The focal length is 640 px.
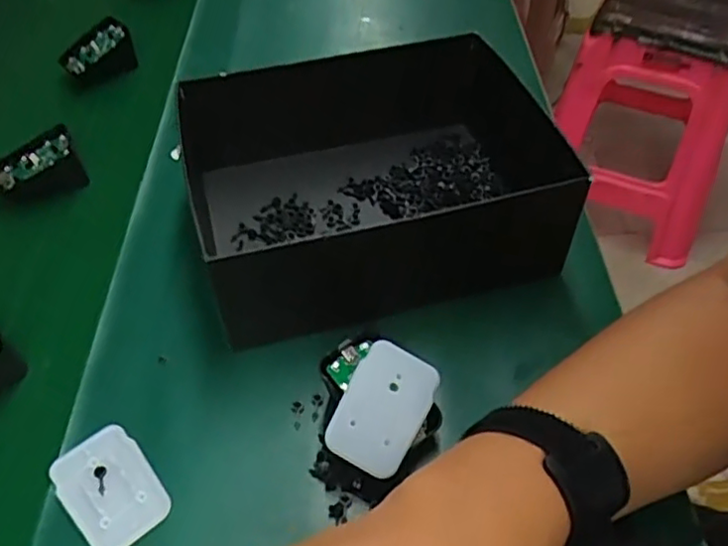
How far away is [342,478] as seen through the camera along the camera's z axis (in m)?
0.35

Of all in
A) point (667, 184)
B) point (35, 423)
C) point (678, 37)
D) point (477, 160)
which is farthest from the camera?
point (667, 184)

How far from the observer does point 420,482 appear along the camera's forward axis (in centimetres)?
26.2

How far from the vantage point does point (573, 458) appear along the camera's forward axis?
0.27 meters

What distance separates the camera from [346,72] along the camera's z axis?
1.593 ft

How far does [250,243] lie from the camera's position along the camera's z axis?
0.47m

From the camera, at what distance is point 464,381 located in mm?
394

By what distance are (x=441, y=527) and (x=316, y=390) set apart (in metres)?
0.16

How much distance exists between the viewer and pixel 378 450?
33.6 cm

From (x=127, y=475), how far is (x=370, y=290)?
17.4 centimetres

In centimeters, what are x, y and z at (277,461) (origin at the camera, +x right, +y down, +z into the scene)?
(-4.9, 10.5, 36.0)

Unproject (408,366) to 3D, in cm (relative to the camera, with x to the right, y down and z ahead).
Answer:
(2.5, 5.2, 35.7)

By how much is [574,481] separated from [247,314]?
236 millimetres

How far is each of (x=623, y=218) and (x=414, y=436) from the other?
1.34 meters

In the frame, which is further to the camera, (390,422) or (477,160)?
(477,160)

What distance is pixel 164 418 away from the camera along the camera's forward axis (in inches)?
14.77

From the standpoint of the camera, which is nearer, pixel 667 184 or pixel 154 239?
pixel 154 239

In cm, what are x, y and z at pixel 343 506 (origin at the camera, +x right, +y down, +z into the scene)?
(-1.1, 12.4, 34.1)

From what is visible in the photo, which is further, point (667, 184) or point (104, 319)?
point (667, 184)

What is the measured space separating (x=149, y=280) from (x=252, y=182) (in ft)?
0.37

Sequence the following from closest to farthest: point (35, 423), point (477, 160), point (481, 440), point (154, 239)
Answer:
point (481, 440)
point (35, 423)
point (154, 239)
point (477, 160)

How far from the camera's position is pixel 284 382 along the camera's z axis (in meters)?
0.39

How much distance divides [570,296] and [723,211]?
52.17 inches
